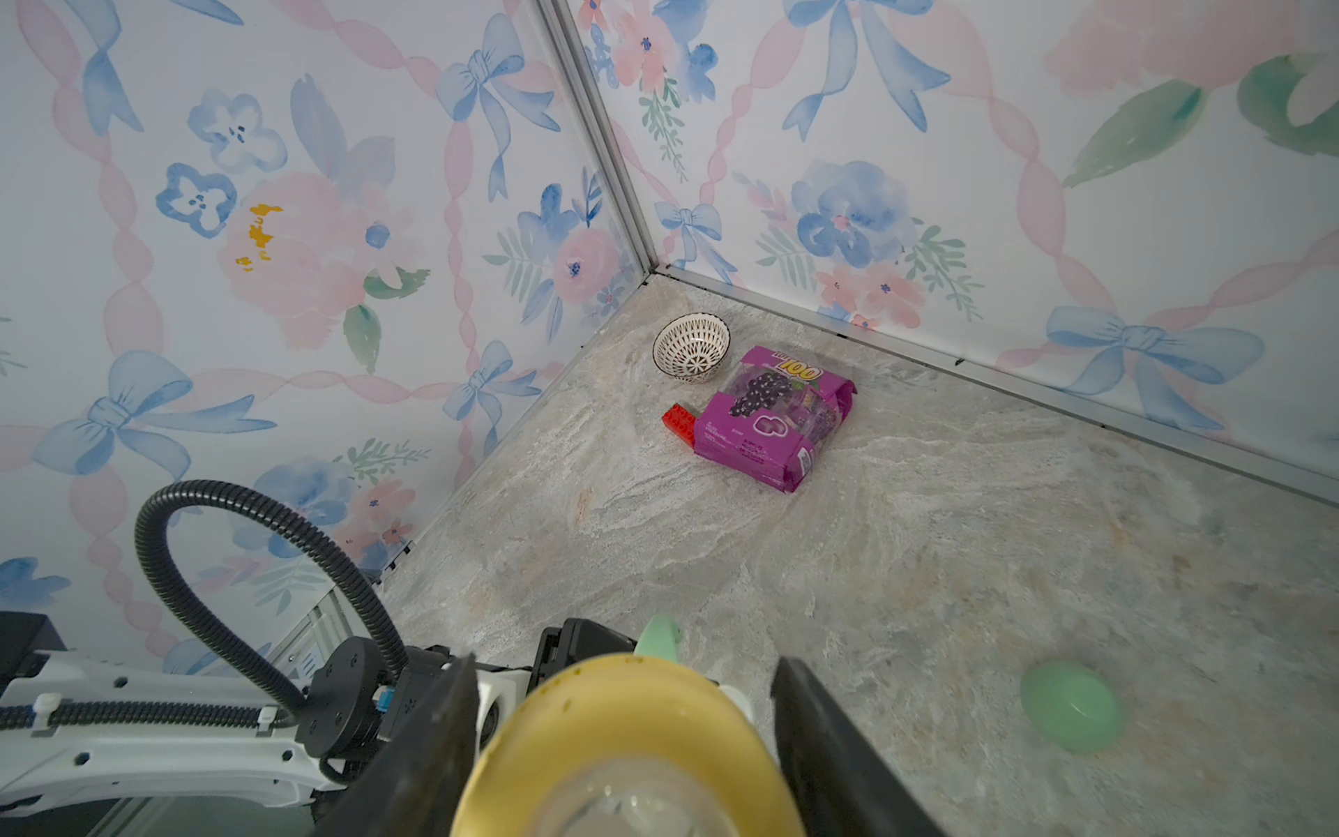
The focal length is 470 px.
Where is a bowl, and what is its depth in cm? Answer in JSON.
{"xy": [690, 347], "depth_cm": 73.4}
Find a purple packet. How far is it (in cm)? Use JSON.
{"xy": [769, 420], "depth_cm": 55.2}
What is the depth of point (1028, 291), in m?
0.494
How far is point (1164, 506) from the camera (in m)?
0.444
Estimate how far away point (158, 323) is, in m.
0.493
